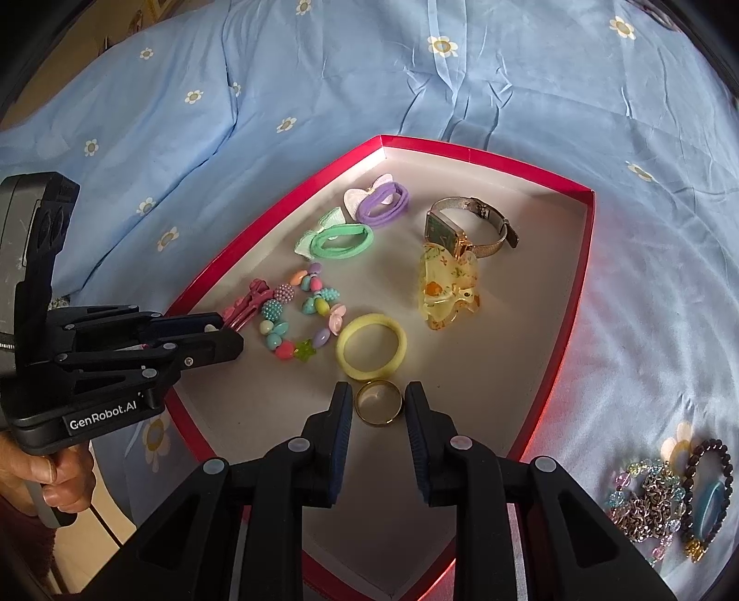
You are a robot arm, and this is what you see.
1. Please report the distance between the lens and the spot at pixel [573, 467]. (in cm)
about 8.7 centimeters
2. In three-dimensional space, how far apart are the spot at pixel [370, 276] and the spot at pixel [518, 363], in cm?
about 9.7 centimeters
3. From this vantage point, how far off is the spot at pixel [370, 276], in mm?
about 169 millimeters
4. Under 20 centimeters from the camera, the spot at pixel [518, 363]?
yes
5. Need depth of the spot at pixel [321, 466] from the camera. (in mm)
about 70 millimeters
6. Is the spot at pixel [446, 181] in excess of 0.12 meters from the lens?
yes
